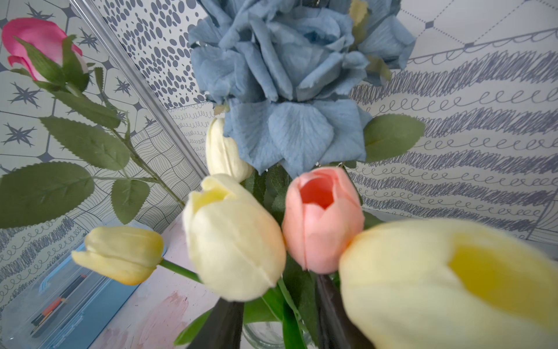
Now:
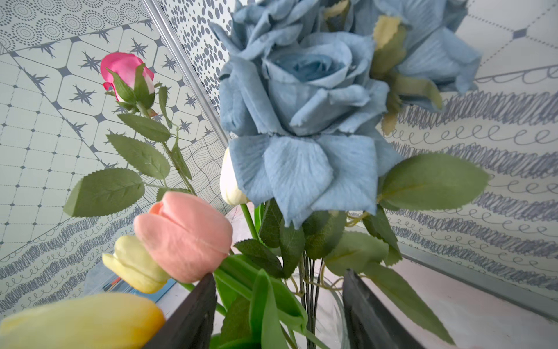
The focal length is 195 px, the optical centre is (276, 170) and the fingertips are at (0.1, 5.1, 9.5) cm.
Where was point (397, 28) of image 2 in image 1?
[366, 10]
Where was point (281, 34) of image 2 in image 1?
[281, 1]
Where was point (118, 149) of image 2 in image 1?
[58, 137]
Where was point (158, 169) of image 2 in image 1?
[114, 158]
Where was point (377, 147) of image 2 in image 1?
[358, 109]
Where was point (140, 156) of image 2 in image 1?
[88, 144]
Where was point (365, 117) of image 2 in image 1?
[355, 81]
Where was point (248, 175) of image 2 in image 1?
[252, 143]
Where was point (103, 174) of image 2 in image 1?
[33, 171]
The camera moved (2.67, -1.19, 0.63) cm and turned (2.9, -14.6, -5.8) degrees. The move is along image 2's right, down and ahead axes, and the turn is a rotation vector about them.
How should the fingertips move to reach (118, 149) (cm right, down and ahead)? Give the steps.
Same point in image 1: (58, 137)
Lens distortion: small
Without the rotation = (58, 137) rotated by (-2.9, 14.6, 5.8) degrees = (150, 137)
Shift in x = 150 - 118 = 32 px
Pixels from centre = 150 - 276 = -126 px
Depth = (focal length * move right - pixels from centre * move ahead) / shift = (195 * 2.67 - (-126) * 0.63) / 32 = (520.65 - (-79.38)) / 32 = 600.03 / 32 = 18.8 cm
Right of the camera = (x - centre x) * depth / focal length = (118 - 276) * 18.8 / 195 = -15.2 cm
Down from the camera = (y - centre y) * depth / focal length = (149 - 170) * 18.8 / 195 = -2.0 cm
Offset = (right, down, depth) - fingertips = (-15.2, -2.0, 18.8) - (0.1, 5.1, 9.5) = (-15.3, -7.1, 9.3) cm
Would the fingertips close on that exact spot? no
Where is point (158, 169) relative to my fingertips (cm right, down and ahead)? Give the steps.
Same point in image 1: (114, 158)
Lens distortion: small
Without the rotation = (114, 158) rotated by (-2.9, 14.6, 5.8) degrees = (186, 157)
Shift in x = 186 - 158 = 28 px
Pixels from centre = 186 - 276 = -90 px
Depth = (focal length * move right - pixels from centre * move ahead) / shift = (195 * 2.67 - (-90) * 0.63) / 28 = (520.65 - (-56.7)) / 28 = 577.35 / 28 = 20.6 cm
Right of the camera = (x - centre x) * depth / focal length = (158 - 276) * 20.6 / 195 = -12.5 cm
Down from the camera = (y - centre y) * depth / focal length = (169 - 170) * 20.6 / 195 = -0.1 cm
Offset = (right, down, depth) - fingertips = (-12.5, -0.1, 20.6) - (0.1, 5.1, 9.5) = (-12.6, -5.2, 11.1) cm
Would the fingertips close on that exact spot? no
